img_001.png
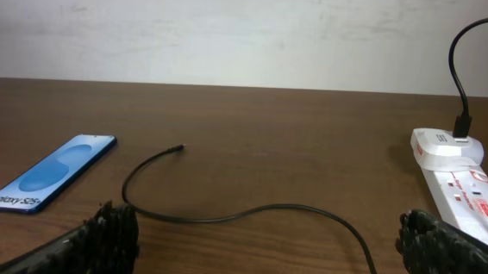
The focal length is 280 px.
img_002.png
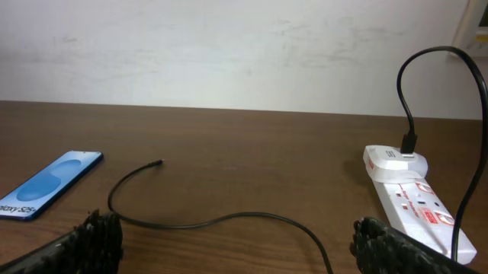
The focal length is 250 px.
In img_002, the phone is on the left.
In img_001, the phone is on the left.
